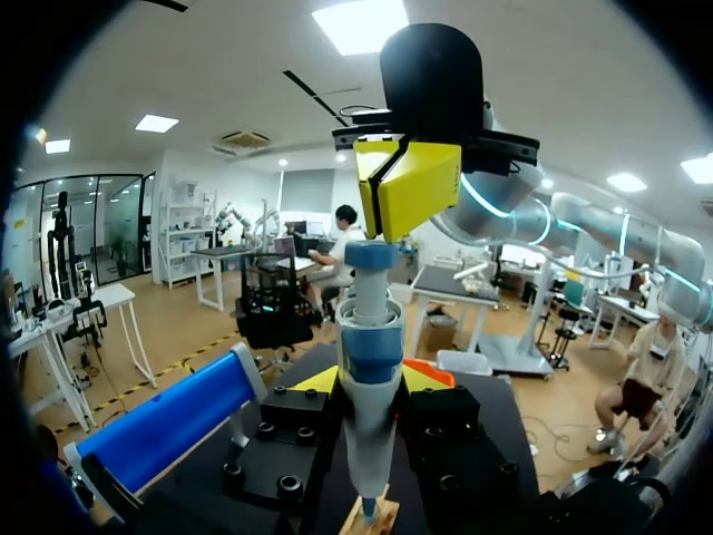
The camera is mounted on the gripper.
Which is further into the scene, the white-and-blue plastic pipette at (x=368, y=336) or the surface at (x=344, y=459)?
the surface at (x=344, y=459)
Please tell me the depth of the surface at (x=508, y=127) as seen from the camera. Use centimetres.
roughly 204.7 centimetres
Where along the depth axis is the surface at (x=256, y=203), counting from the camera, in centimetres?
roughly 540.4 centimetres
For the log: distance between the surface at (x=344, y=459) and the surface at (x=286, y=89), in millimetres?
roughly 2859 millimetres
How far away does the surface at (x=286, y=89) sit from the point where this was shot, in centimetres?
roughly 179.0 centimetres
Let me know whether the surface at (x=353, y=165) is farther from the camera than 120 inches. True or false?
true
